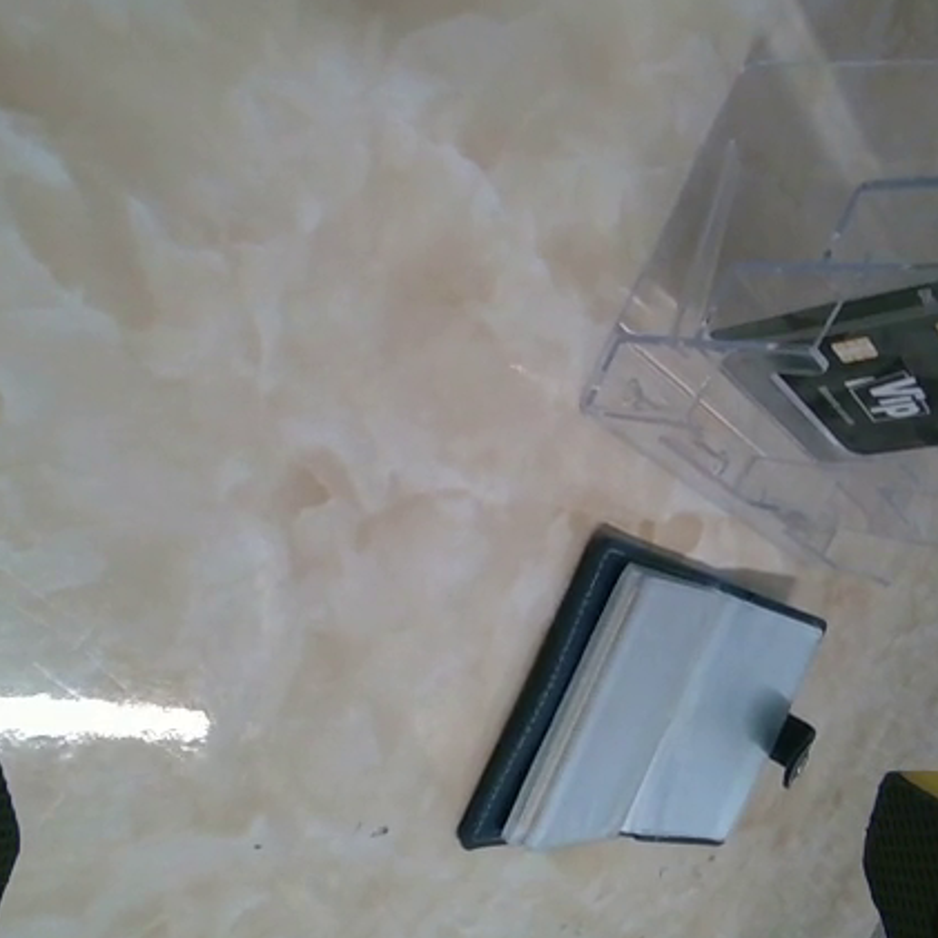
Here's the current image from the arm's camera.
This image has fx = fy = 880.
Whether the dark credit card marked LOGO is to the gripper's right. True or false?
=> True.
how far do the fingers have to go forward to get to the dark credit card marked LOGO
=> Something like 6.1 inches.
